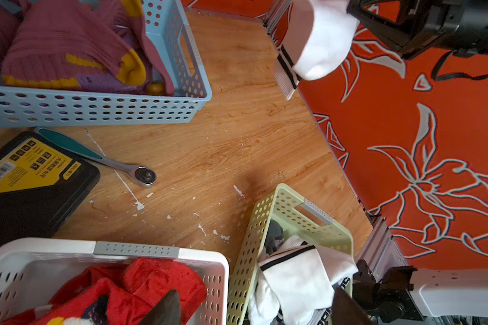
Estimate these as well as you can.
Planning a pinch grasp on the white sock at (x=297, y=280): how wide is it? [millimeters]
about 74 mm
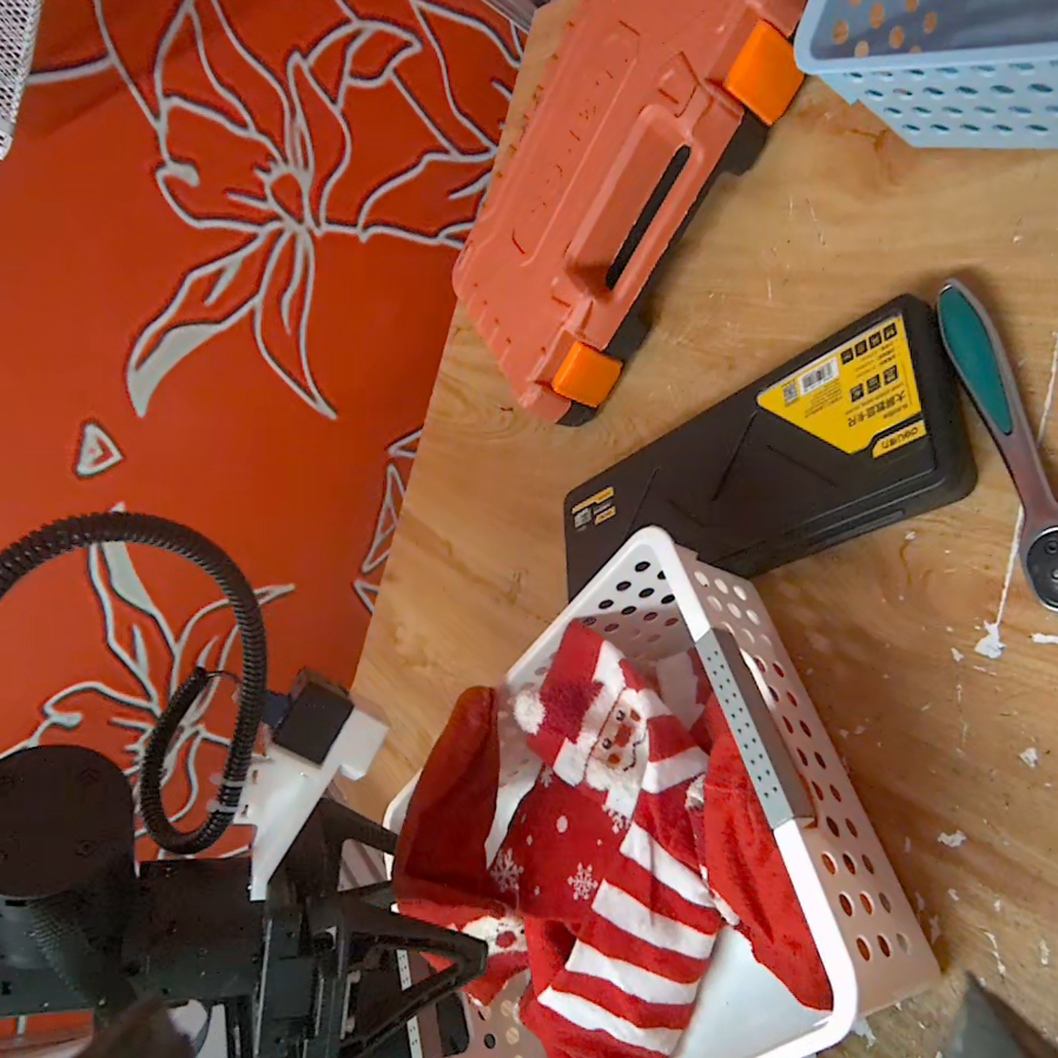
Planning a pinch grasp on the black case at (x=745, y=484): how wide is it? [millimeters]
about 92 mm
